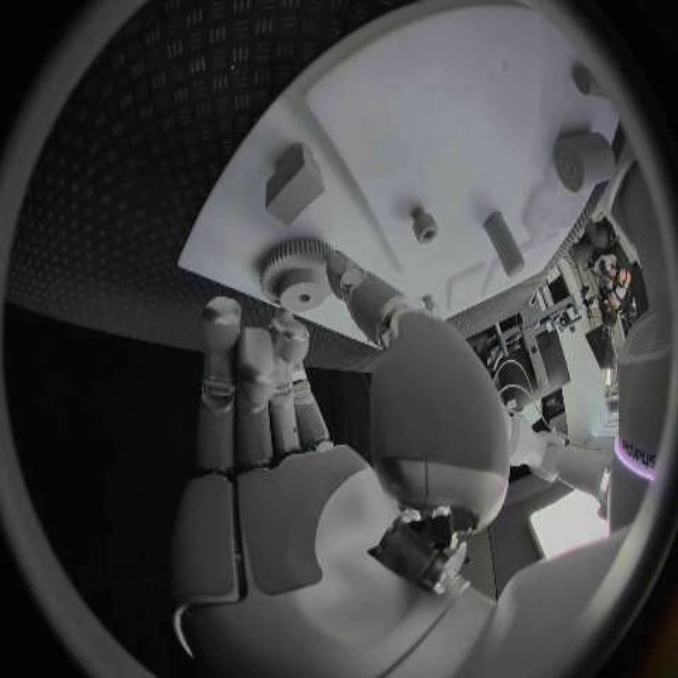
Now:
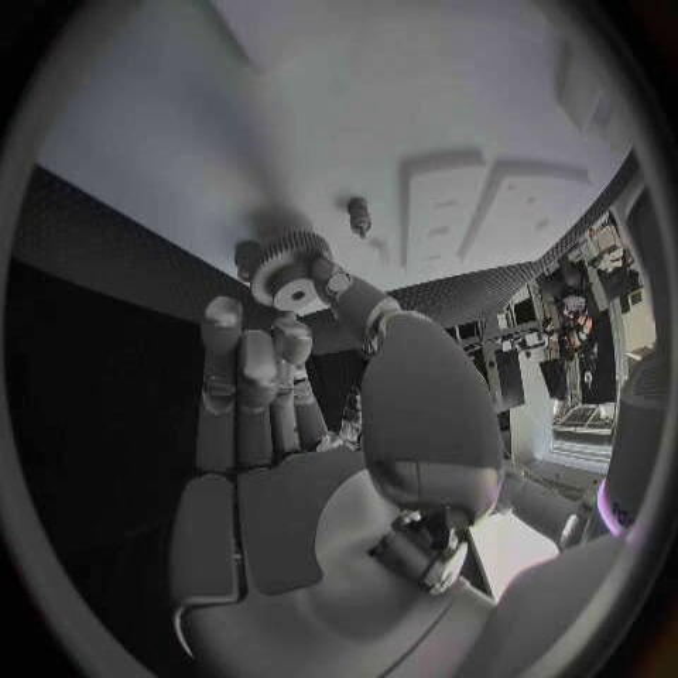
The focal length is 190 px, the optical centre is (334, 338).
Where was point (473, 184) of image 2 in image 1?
[483, 272]
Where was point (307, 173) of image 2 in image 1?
[408, 293]
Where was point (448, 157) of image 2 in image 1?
[469, 270]
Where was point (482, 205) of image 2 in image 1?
[489, 275]
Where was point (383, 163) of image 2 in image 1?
[440, 282]
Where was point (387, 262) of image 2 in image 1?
[439, 310]
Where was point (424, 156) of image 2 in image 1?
[458, 273]
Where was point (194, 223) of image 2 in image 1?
[346, 319]
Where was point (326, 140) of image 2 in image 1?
[419, 283]
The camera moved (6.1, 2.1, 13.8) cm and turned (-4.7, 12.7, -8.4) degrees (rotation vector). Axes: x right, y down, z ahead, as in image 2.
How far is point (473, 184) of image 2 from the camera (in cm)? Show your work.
Match in image 1: (483, 272)
Lens distortion: too large to triangulate
Estimated depth ≈ 8.9 cm
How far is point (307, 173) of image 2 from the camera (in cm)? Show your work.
Match in image 1: (408, 293)
Lens distortion: too large to triangulate
Estimated depth ≈ 8.9 cm
